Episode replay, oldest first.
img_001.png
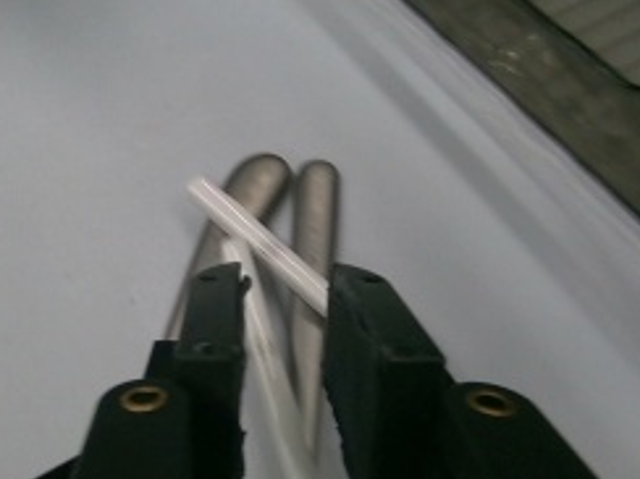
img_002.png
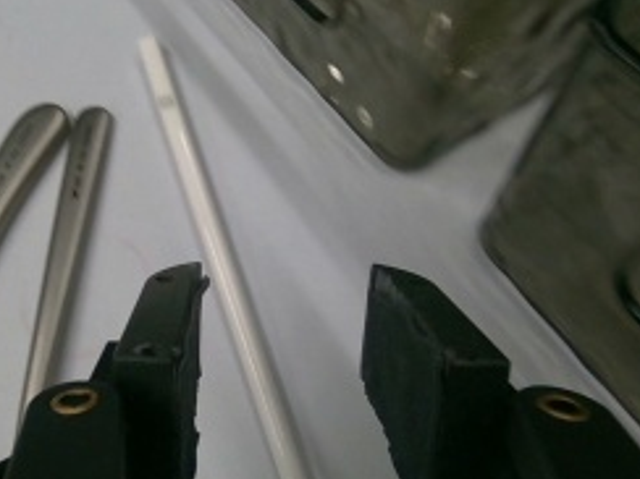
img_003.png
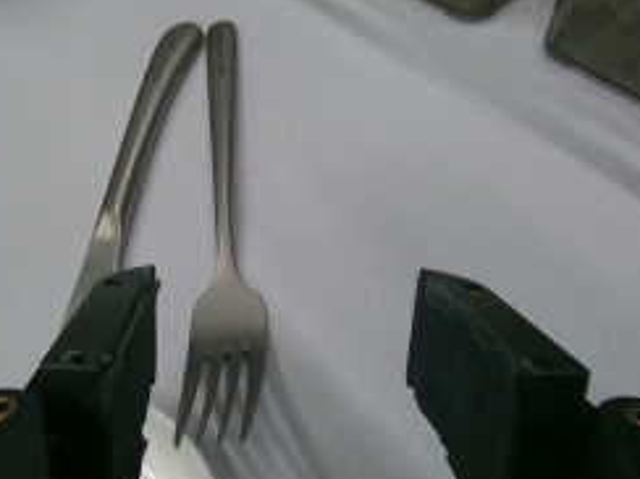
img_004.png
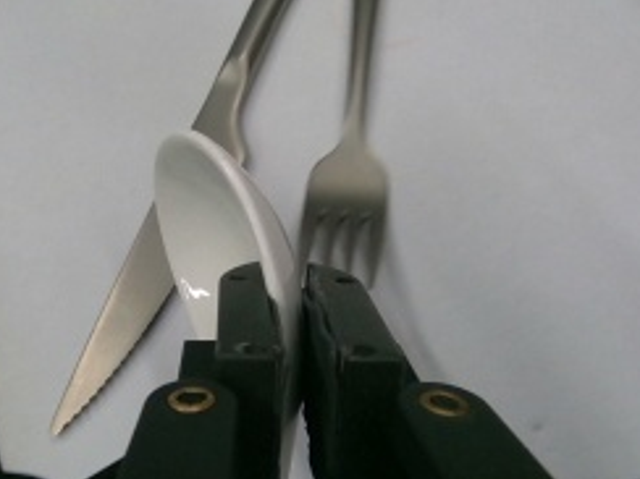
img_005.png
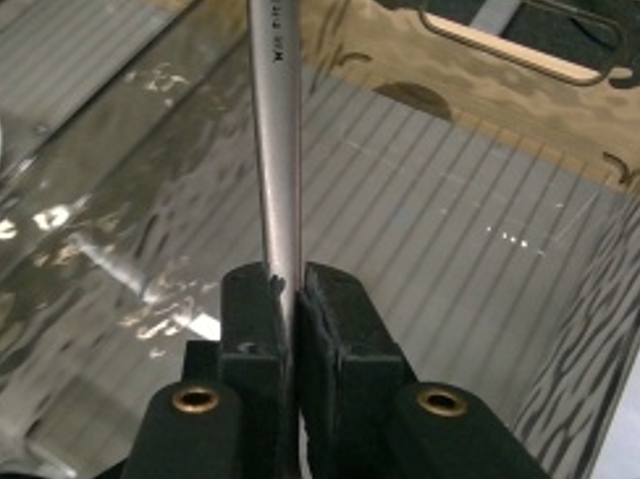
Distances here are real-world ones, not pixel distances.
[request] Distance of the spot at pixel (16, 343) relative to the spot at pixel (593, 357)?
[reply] 175 mm
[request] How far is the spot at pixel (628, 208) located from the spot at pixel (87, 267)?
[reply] 211 mm
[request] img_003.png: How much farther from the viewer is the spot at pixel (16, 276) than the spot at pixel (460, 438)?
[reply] 98 mm
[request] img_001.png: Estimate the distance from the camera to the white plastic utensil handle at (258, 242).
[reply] 162 mm
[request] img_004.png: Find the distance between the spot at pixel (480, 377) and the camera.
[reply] 143 mm
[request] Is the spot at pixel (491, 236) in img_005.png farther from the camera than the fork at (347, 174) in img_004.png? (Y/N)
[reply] Y
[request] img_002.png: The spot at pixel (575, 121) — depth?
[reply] 116 mm
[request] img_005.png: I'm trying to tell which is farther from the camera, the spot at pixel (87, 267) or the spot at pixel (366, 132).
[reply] the spot at pixel (366, 132)
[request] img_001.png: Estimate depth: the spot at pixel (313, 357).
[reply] 140 mm
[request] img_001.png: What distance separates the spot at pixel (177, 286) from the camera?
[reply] 160 mm
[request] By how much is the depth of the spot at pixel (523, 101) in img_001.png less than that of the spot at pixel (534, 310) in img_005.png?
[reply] 56 mm
